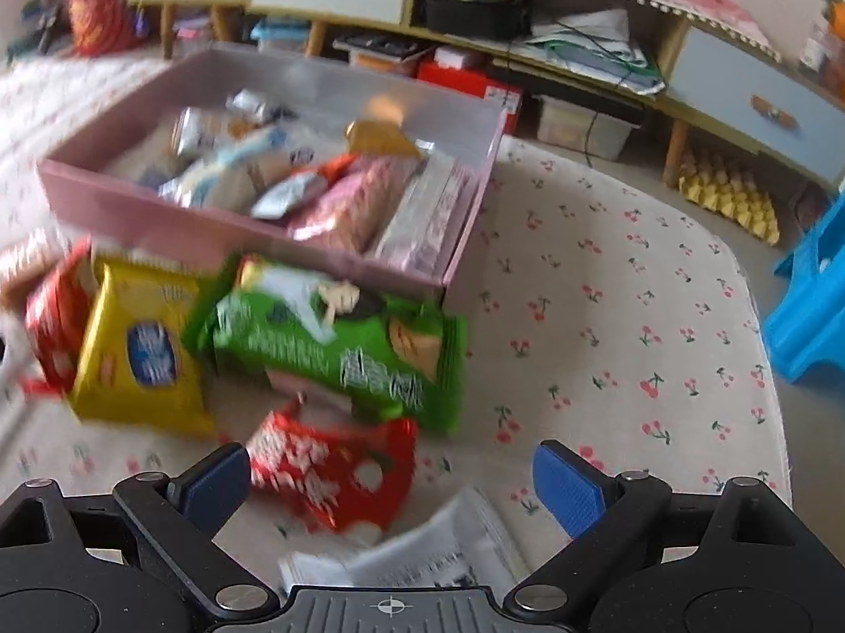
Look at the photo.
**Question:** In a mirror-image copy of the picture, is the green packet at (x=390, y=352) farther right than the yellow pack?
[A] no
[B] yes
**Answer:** A

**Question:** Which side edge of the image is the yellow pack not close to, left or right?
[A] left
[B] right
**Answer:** B

